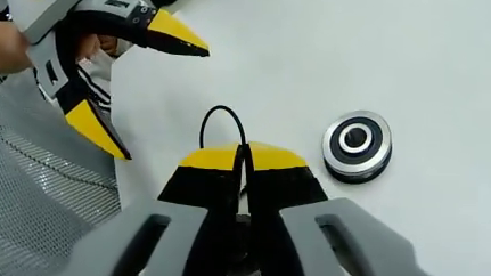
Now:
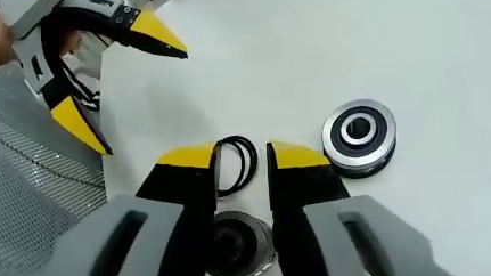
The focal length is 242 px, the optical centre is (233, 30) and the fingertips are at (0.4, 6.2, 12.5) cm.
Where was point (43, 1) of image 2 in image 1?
[57, 6]
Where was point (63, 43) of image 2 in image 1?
[78, 47]
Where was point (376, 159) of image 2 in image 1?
[372, 166]
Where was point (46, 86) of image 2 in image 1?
[60, 90]
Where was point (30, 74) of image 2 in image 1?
[44, 79]
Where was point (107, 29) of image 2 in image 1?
[124, 30]
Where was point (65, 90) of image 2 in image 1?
[81, 94]
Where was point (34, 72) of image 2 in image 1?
[49, 77]
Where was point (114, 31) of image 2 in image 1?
[131, 32]
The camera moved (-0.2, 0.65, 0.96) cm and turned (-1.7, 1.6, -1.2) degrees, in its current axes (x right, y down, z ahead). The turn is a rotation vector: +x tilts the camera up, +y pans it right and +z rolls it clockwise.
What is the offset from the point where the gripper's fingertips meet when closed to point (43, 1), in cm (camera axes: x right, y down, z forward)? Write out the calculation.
Match in image 1: (57, 6)
Lens distortion: too large to triangulate
Depth ≈ 15.9 cm
Right of the camera ≈ -16.3 cm
Down from the camera ≈ -2.4 cm
Offset = (right, down, depth) - fingertips = (-16.3, -2.4, 15.9) - (0.4, 6.2, 12.5) = (-16.7, -8.6, 3.4) cm
Between the fingers? no
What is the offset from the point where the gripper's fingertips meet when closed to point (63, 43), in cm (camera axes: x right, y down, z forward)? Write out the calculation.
Match in image 1: (78, 47)
Lens distortion: too large to triangulate
Depth ≈ 20.2 cm
Right of the camera ≈ -17.4 cm
Down from the camera ≈ 1.4 cm
Offset = (right, down, depth) - fingertips = (-17.4, 1.4, 20.2) - (0.4, 6.2, 12.5) = (-17.8, -4.8, 7.7) cm
Between the fingers? no
